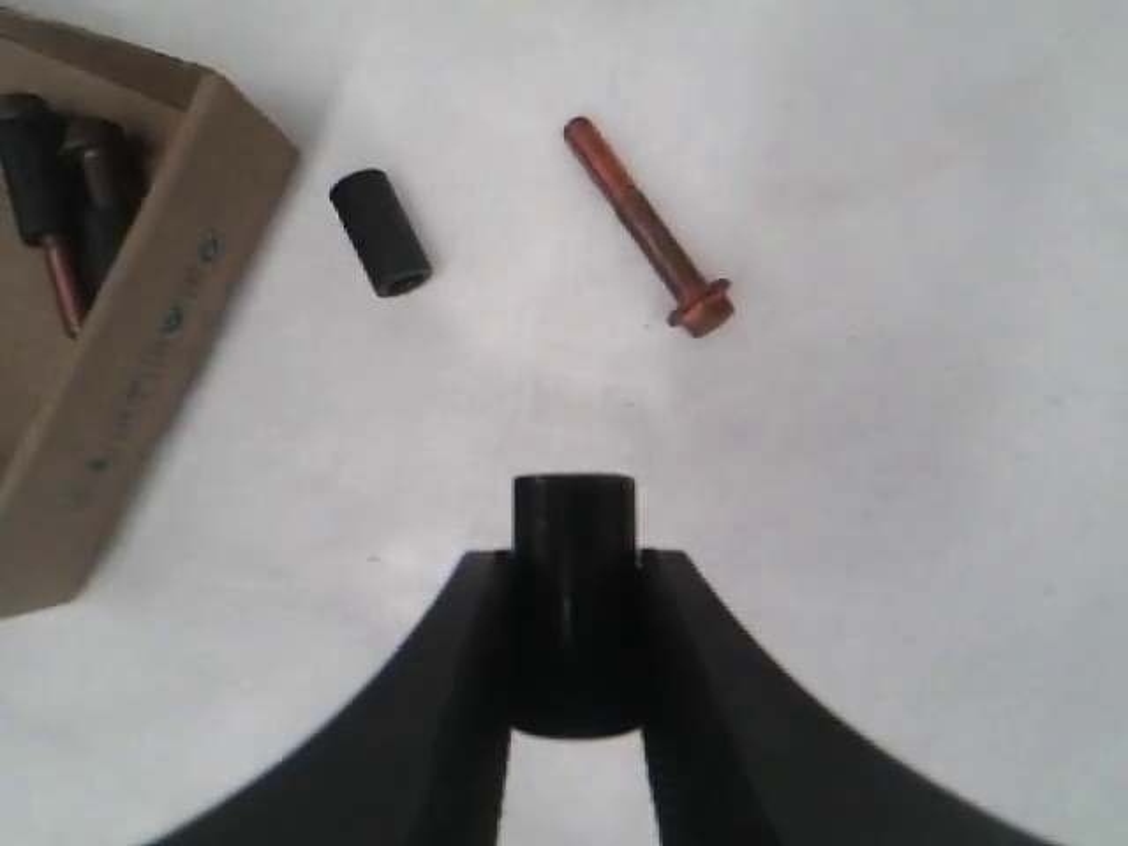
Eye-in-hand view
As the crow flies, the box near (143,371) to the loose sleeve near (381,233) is 3 in.
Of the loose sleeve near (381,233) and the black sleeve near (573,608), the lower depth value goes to the black sleeve.
